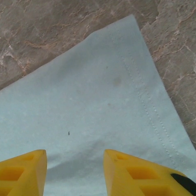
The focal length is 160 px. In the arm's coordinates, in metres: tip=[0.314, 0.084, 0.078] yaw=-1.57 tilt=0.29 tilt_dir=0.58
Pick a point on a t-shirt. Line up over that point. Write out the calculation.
T-shirt: pixel (85, 102)
Spot straight below the gripper: (85, 119)
Offset right in the image: about -0.001 m
Offset up in the image: about 0.017 m
Image right, in the arm's axes = (cos(yaw), sin(yaw)) = (cos(-1.57), sin(-1.57)) = (0.001, -1.000)
Image up, in the arm's axes = (-sin(yaw), cos(yaw)) = (1.000, 0.001)
Move = offset right * image right + offset up * image up = -0.001 * (0.001, -1.000) + 0.017 * (1.000, 0.001) = (0.017, 0.001) m
New position = tip + move = (0.314, 0.084) + (0.017, 0.001) = (0.331, 0.085) m
Distance to move = sqrt(0.017^2 + 0.001^2) = 0.017 m
Lined up to begin with (within 0.02 m)? 0.017 < 0.02, so yes
